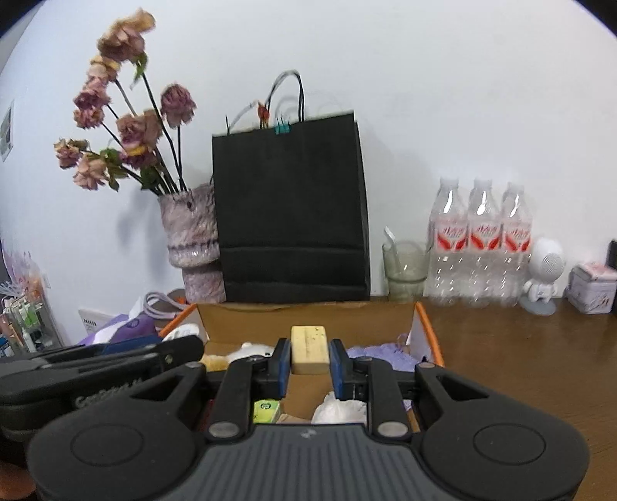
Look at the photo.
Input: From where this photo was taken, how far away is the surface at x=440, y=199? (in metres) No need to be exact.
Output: 0.43 m
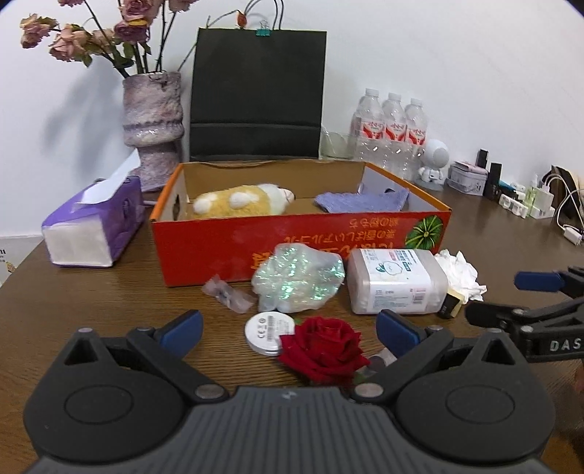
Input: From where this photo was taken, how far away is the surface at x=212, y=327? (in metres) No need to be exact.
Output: 0.21 m
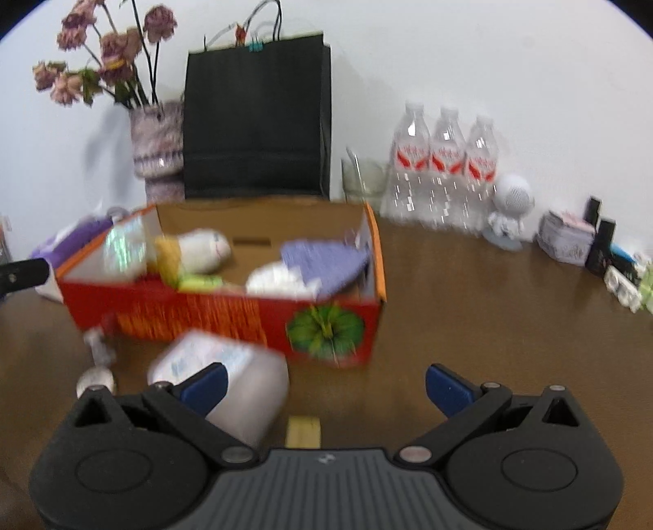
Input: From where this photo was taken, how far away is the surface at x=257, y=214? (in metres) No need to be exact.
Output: 0.41 m
